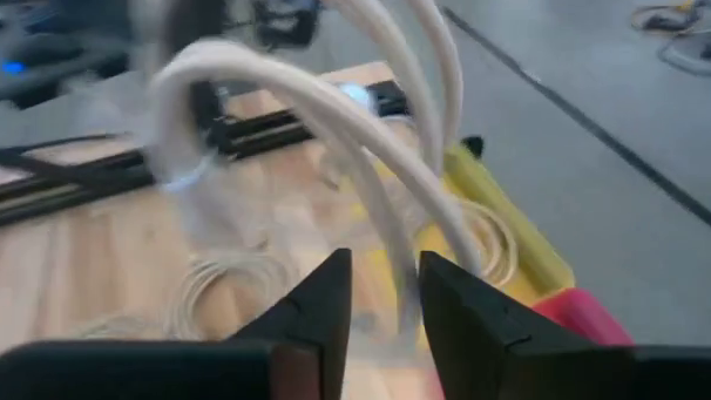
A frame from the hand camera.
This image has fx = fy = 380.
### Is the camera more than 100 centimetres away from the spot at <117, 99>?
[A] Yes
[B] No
B

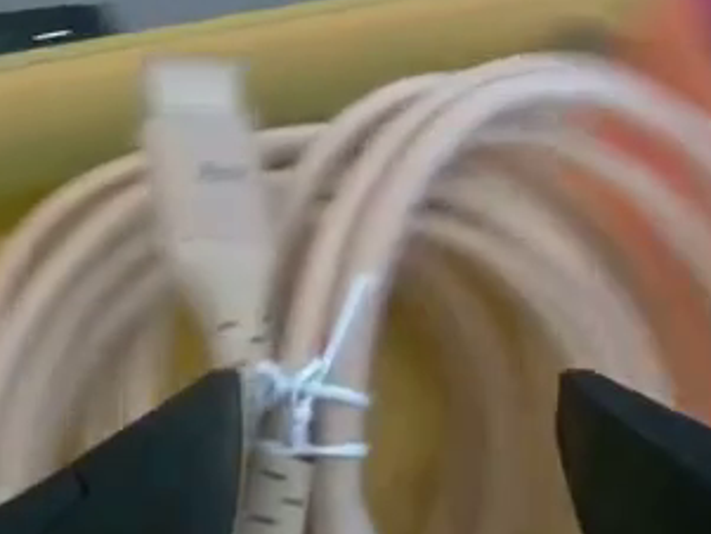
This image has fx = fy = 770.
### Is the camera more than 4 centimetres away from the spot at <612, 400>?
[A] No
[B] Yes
B

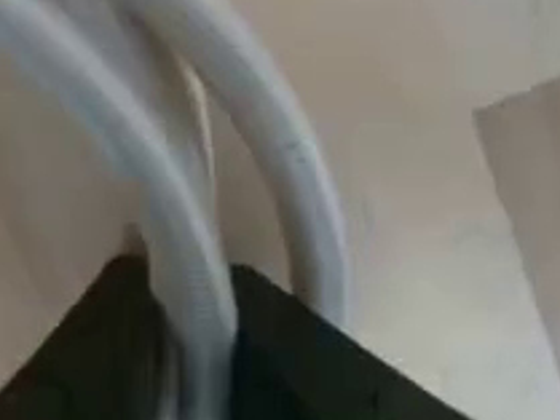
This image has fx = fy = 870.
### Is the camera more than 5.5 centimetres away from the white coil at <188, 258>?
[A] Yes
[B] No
A

